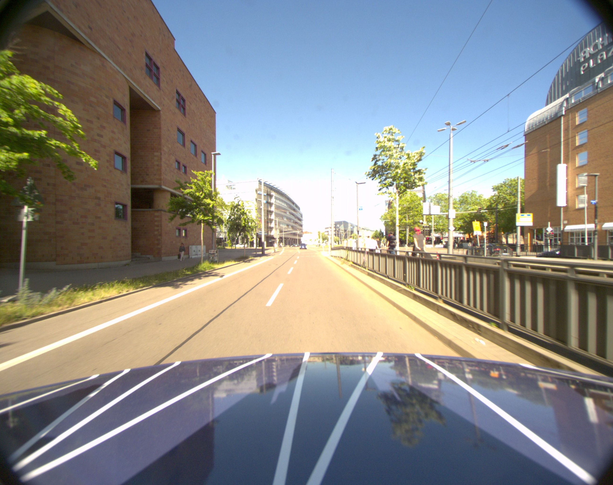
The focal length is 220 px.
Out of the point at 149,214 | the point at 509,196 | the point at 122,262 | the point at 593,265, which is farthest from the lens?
the point at 509,196

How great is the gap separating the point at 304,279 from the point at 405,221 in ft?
245

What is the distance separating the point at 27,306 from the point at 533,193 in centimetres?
5244

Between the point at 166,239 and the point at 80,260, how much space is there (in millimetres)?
6979

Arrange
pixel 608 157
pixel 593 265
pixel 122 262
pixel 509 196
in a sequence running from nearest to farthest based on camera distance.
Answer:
pixel 593 265 < pixel 122 262 < pixel 608 157 < pixel 509 196

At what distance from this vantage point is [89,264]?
12.6 metres

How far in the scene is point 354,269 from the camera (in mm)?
11564

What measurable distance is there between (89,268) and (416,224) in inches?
3198

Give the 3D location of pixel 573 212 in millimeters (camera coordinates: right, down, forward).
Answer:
(35584, -4372, 28858)

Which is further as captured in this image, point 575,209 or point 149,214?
point 575,209

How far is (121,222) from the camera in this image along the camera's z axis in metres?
14.4

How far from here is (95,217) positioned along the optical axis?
1286 cm

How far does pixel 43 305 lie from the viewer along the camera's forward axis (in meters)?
5.18

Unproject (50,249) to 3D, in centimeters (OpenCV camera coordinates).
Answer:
(-1377, 27, 1151)

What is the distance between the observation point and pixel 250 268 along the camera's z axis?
15.4 meters

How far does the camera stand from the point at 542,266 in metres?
11.1

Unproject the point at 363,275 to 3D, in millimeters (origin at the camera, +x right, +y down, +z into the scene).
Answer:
(2493, 1352, 9650)

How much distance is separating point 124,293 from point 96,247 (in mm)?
8525

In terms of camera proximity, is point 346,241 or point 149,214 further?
point 149,214

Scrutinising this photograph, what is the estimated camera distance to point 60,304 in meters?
5.98

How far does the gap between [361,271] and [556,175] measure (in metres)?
39.1

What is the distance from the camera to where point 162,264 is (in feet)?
57.0

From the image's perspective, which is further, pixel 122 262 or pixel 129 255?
pixel 129 255
